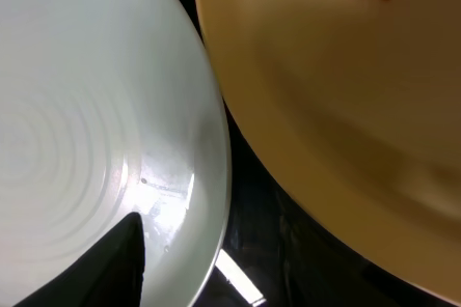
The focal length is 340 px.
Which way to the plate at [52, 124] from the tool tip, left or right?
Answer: left
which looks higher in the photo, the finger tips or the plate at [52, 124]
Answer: The plate at [52, 124].
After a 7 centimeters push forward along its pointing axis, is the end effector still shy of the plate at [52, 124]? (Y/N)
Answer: N.
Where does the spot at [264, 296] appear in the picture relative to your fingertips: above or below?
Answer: Below.
